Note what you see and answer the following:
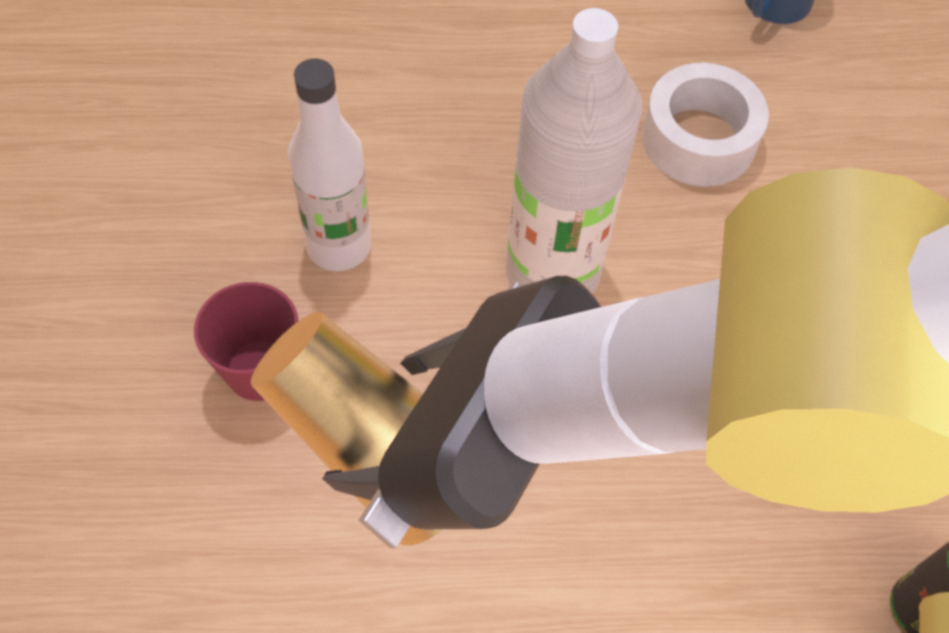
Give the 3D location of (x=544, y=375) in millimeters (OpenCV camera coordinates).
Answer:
(25, 21, 393)

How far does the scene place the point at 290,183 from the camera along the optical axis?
1.050 meters

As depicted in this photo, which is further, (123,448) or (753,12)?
(753,12)

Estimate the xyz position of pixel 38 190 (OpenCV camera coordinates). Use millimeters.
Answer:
(-411, -119, 1038)

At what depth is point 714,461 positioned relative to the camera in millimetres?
321

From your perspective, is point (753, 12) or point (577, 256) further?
point (753, 12)

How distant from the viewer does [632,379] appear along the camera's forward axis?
1.171 feet

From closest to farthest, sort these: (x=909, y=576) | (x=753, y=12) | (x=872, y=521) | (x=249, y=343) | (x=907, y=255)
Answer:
(x=907, y=255), (x=909, y=576), (x=872, y=521), (x=249, y=343), (x=753, y=12)

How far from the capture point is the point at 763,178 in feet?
3.506

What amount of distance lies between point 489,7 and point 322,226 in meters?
0.367

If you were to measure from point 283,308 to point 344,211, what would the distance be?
0.096 m

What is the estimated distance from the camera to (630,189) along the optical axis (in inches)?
41.65

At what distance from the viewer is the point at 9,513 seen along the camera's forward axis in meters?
0.885

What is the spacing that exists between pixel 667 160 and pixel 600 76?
1.009ft

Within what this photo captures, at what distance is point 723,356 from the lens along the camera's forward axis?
0.316 m

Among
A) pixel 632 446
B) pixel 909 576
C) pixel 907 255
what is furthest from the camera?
pixel 909 576

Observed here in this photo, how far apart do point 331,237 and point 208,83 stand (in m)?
0.266

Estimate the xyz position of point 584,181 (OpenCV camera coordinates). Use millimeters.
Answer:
(82, -101, 822)

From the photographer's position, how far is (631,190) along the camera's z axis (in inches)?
41.63

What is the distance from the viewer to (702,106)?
3.617ft

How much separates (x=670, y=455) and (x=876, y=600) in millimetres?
195

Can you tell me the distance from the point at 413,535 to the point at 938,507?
0.558 metres
